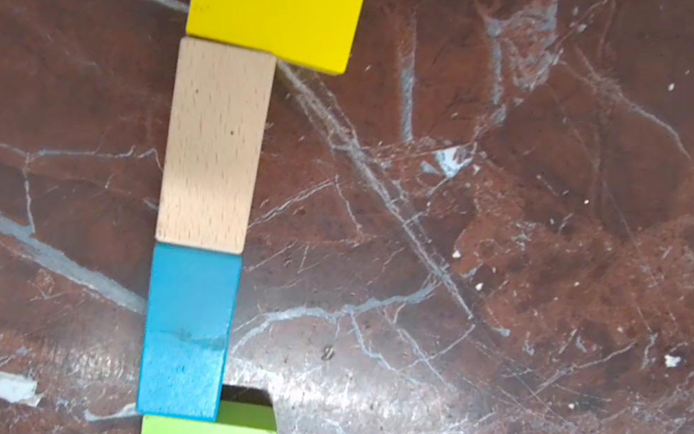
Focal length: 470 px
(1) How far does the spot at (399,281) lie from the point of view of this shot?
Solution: 18.5 cm
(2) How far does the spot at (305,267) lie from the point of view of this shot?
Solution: 17.3 cm
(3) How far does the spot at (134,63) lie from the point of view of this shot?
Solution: 14.1 cm
